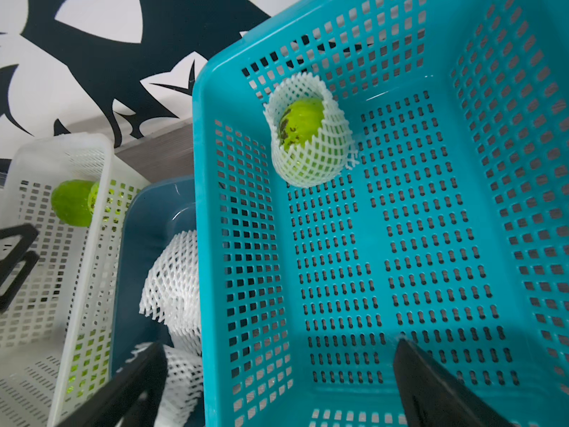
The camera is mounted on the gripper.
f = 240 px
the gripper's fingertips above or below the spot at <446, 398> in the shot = above
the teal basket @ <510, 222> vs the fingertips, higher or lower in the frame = higher
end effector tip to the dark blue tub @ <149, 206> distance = 28.6 centimetres
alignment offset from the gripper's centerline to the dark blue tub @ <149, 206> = 18.0 centimetres to the left and 4.2 centimetres down
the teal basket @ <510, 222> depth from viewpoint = 18.4 centimetres
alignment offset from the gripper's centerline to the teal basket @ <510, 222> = 17.2 centimetres to the right and 0.1 centimetres up
